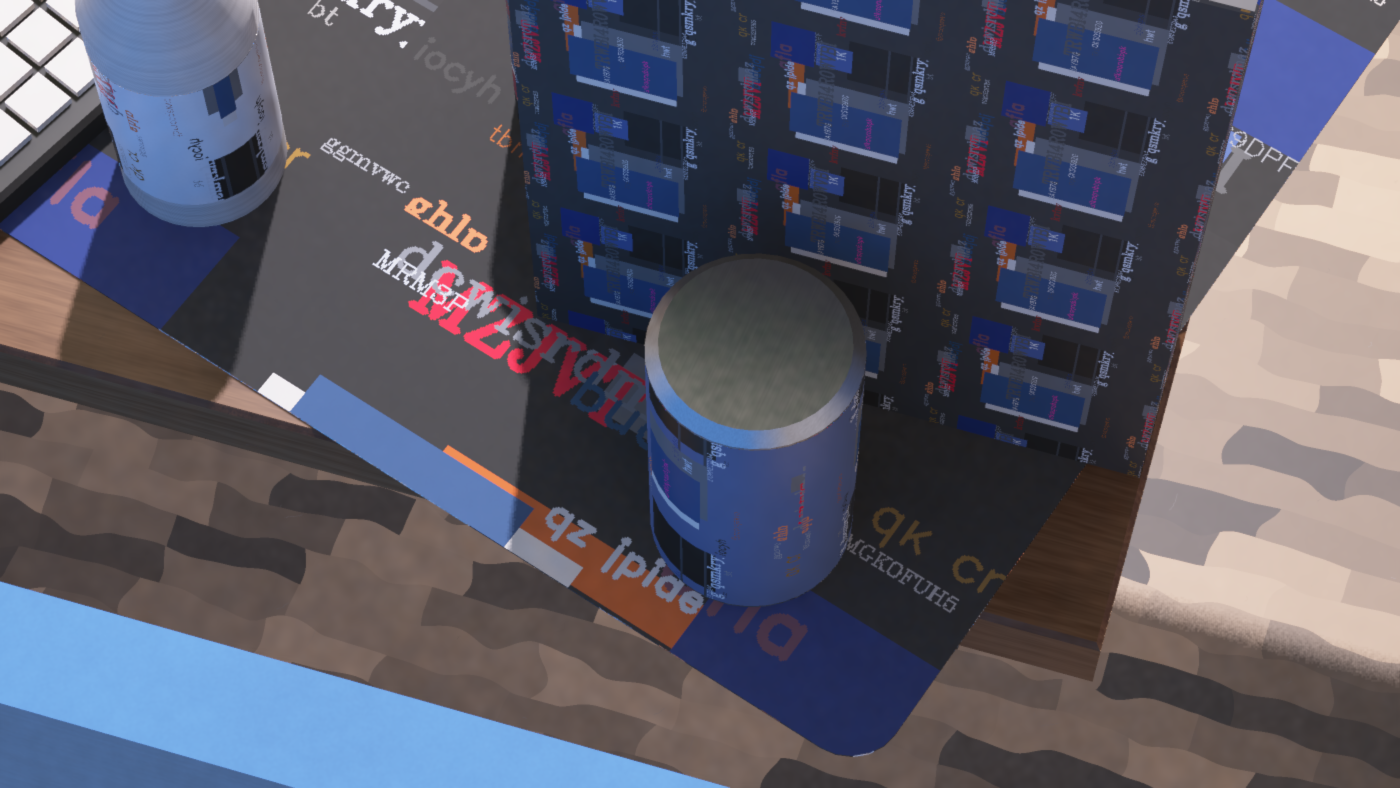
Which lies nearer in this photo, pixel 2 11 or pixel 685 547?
pixel 685 547

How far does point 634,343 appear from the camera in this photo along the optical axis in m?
1.15

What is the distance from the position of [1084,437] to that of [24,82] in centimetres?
38.6

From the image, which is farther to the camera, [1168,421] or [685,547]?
[1168,421]

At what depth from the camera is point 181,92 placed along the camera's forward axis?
3.607 feet

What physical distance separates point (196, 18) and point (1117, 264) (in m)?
0.30

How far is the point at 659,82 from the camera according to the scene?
3.292ft

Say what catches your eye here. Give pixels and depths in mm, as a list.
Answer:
- can (753, 427): 1001 mm

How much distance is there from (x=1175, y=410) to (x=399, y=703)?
4.637ft

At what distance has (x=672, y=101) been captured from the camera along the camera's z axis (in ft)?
3.31

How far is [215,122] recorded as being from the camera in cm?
112.1

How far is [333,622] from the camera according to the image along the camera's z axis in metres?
1.87

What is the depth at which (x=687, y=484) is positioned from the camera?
1040 mm

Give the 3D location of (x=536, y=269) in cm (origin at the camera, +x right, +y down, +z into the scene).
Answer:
(-5.4, -4.1, 112.8)

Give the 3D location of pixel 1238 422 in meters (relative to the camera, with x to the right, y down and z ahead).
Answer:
(0.303, 0.016, 1.927)

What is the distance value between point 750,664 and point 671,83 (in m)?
0.20

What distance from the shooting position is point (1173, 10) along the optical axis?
2.939 ft

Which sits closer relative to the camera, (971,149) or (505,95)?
(971,149)
